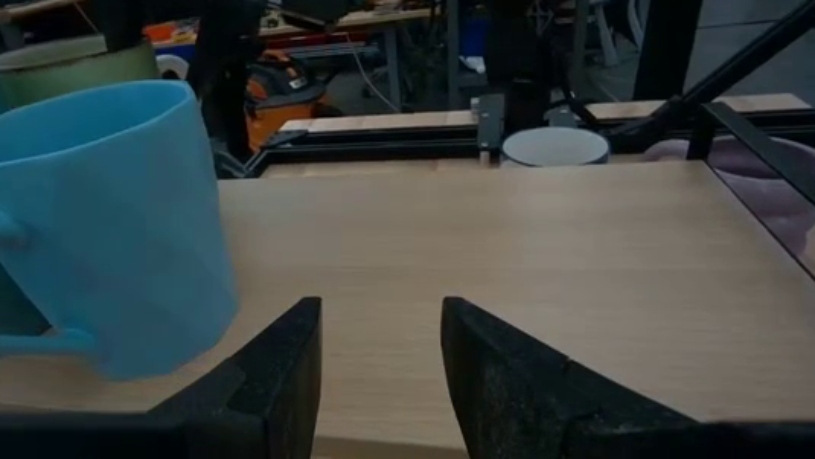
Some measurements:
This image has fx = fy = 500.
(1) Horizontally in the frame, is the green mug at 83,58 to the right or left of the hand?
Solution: left
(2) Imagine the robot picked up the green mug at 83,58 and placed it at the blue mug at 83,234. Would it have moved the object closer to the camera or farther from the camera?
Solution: closer
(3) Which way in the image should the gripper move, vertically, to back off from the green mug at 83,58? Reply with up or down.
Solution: down
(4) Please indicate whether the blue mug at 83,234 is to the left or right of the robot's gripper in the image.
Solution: left
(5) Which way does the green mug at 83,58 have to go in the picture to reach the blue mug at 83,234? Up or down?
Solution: down
